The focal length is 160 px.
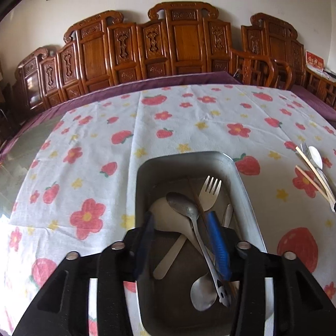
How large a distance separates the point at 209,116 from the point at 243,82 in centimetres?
76.2

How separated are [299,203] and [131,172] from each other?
29.0cm

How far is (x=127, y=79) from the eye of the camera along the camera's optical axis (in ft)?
3.464

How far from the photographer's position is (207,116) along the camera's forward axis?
0.371m

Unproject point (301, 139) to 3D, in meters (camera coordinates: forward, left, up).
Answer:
(0.290, -0.332, 0.079)

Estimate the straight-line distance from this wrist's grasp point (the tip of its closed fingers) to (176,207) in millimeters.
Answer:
58

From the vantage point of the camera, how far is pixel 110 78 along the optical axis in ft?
3.385

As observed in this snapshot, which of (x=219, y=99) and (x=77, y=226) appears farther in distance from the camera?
(x=219, y=99)

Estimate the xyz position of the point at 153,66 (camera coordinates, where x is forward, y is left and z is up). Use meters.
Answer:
(1.000, 0.125, 0.756)

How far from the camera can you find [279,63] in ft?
1.868

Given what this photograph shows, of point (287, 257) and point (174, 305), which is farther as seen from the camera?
point (174, 305)

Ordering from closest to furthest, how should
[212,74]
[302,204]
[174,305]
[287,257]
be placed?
[287,257], [174,305], [302,204], [212,74]

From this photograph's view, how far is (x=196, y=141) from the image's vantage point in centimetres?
30.8

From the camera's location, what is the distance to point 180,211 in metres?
0.182

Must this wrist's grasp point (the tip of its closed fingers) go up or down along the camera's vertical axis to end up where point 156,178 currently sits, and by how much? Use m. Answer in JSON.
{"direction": "up", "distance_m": 0.026}

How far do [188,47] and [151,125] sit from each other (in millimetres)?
979

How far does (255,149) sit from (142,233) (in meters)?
0.275

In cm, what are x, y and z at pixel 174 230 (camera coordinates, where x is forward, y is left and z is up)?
(17.5, -0.6, -7.2)

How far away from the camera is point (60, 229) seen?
206mm

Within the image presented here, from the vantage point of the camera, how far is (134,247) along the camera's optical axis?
0.078 metres

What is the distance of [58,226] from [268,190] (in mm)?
352

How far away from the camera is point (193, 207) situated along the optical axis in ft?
0.644

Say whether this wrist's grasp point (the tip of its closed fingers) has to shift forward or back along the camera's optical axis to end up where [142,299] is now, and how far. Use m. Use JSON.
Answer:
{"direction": "back", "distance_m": 0.024}

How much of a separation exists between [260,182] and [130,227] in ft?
0.691

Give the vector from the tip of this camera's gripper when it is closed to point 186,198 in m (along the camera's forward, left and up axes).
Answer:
(0.080, -0.013, 0.000)

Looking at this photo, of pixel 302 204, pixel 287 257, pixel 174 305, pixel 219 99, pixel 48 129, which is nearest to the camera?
pixel 287 257

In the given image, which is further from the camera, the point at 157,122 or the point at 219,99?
the point at 219,99
